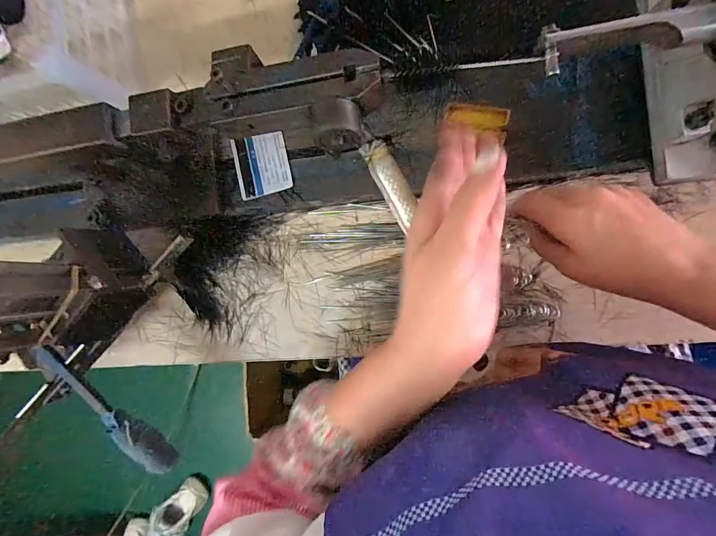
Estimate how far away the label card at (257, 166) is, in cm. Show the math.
Edges: (254, 135), (267, 195)
True size ≈ 6.0 cm
Apparent size = √((267 - 254)² + (195 - 135)²) = 61 px
Focal length ≈ 380 px
Depth = focal length · true size / apparent size = 380 · 6.0 / 61 = 37.4 cm
